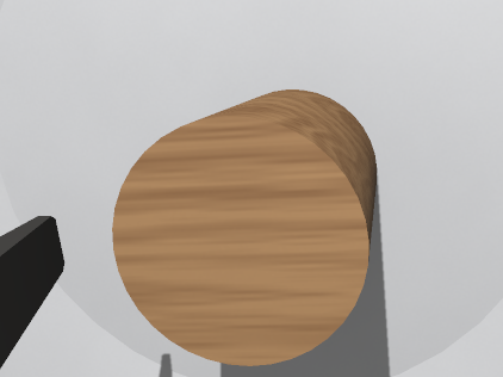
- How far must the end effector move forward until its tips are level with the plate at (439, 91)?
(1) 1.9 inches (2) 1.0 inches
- 1
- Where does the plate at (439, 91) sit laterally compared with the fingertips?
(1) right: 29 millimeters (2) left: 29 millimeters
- 1
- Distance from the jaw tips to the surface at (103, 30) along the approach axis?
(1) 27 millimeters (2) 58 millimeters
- 2
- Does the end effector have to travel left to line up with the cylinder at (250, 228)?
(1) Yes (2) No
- 1
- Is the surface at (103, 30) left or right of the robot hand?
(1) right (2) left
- 2
